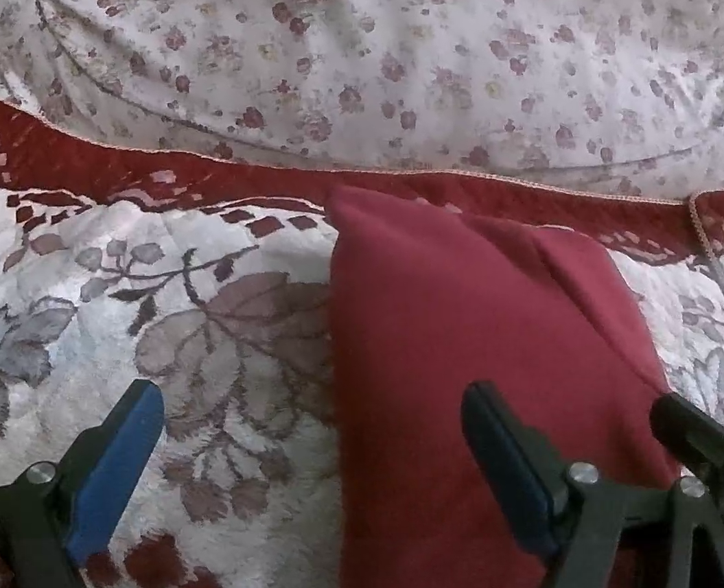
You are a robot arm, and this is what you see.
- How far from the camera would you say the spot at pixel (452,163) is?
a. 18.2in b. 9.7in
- a. 18.2in
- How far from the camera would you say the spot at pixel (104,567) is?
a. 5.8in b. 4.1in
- a. 5.8in
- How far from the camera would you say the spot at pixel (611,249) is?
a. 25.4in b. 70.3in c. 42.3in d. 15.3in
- d. 15.3in
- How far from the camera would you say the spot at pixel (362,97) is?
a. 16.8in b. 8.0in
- a. 16.8in
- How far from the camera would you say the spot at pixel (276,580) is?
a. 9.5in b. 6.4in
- b. 6.4in
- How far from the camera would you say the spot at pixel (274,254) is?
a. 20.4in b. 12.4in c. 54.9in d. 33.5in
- b. 12.4in
